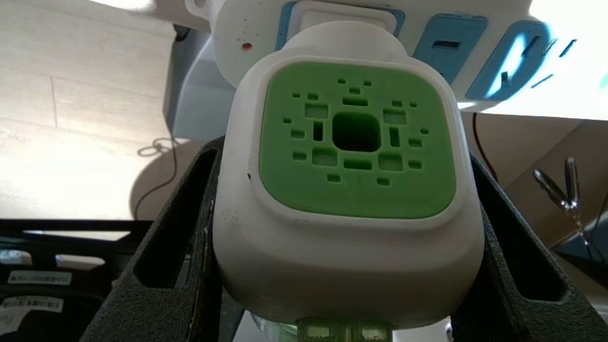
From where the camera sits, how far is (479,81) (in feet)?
0.585

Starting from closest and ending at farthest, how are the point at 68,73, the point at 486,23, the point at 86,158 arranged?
1. the point at 486,23
2. the point at 68,73
3. the point at 86,158

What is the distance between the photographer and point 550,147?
52.41 inches

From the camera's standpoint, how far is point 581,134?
4.137 feet

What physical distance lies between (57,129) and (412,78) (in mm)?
1271

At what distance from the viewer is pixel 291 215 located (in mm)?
79

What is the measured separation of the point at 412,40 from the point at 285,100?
0.087 metres

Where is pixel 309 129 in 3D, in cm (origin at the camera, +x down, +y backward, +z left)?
(-0.8, -8.8, -0.1)

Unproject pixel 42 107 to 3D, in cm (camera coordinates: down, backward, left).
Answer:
(-15.6, -111.5, 63.8)

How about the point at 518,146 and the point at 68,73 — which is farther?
the point at 518,146

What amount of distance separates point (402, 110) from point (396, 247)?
28 mm

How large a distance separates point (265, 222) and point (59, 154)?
1.355m

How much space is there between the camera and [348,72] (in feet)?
0.314

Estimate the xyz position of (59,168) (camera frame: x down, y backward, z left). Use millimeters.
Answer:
(-8, -1312, 702)

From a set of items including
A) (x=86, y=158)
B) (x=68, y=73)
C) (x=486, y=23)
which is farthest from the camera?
(x=86, y=158)

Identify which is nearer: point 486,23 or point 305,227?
point 305,227

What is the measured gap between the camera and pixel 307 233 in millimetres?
80

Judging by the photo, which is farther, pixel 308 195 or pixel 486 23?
pixel 486 23

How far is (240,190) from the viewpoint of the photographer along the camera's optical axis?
84mm

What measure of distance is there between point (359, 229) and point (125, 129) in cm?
122.3

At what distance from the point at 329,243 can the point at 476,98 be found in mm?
131

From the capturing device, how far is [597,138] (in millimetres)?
1212

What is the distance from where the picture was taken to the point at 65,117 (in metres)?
1.149
